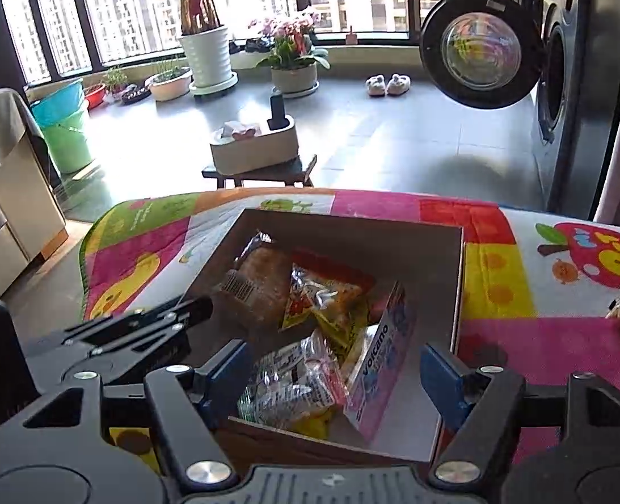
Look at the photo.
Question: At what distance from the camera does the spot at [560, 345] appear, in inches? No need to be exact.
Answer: 12 in

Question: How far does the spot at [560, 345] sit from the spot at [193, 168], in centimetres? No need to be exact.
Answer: 172 cm

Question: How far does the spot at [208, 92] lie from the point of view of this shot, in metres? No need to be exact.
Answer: 2.45 m

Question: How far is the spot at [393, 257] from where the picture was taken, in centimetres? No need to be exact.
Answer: 36 cm

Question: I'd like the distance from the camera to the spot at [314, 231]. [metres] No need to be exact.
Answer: 0.37 m

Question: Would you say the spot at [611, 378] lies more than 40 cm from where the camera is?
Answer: no

